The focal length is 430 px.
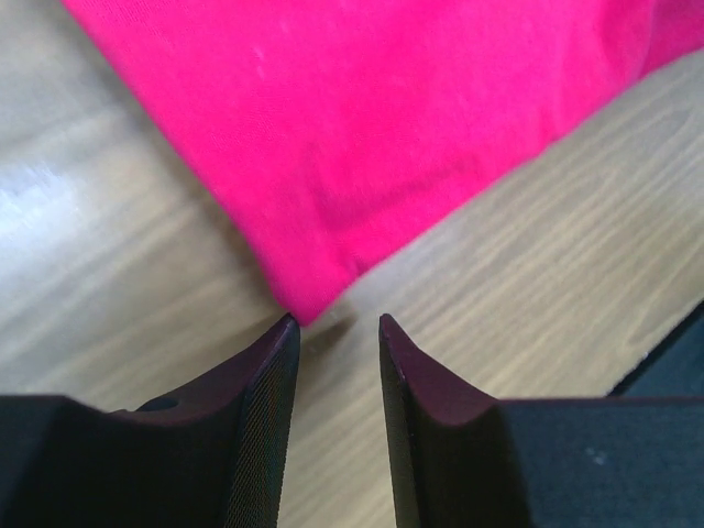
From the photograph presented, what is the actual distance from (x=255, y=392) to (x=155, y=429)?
0.041 meters

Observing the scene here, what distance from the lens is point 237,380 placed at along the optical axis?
8.8 centimetres

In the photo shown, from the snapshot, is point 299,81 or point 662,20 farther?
point 662,20

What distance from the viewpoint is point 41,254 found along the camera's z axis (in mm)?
119

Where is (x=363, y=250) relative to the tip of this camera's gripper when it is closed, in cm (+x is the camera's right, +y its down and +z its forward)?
(0.9, -2.6, 0.5)

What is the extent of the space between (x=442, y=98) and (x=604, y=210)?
0.111 meters

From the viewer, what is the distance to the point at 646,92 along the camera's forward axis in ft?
0.682

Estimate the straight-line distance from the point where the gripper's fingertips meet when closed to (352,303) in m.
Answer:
0.015

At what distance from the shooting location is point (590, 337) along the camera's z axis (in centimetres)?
22.3

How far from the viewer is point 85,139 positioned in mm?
118

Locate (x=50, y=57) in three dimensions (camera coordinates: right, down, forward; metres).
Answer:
(-0.080, -0.056, 0.112)

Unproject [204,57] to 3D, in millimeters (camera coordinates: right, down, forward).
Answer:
(-44, -61, 123)

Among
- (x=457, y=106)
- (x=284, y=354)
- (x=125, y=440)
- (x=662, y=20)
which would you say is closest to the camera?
(x=125, y=440)

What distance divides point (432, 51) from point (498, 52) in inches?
1.15

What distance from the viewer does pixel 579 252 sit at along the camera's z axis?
8.19 inches

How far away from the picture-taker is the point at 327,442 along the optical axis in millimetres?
168

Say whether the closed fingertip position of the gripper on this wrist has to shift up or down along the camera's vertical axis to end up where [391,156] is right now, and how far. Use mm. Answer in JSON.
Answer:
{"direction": "up", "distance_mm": 58}

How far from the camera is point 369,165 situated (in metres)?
0.148

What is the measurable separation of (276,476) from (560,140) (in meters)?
0.176

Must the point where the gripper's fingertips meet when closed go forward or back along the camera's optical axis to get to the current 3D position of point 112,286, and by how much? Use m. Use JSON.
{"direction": "back", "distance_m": 0.022}

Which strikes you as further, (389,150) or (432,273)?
(432,273)

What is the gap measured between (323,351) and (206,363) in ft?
0.137

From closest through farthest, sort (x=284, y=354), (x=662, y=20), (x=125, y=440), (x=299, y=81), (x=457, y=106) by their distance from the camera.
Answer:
(x=125, y=440), (x=284, y=354), (x=299, y=81), (x=457, y=106), (x=662, y=20)

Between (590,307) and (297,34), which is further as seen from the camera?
(590,307)

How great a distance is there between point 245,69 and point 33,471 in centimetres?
12.2

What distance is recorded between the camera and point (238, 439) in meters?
0.073

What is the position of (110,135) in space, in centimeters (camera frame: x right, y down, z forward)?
(-6.9, -3.8, 12.1)
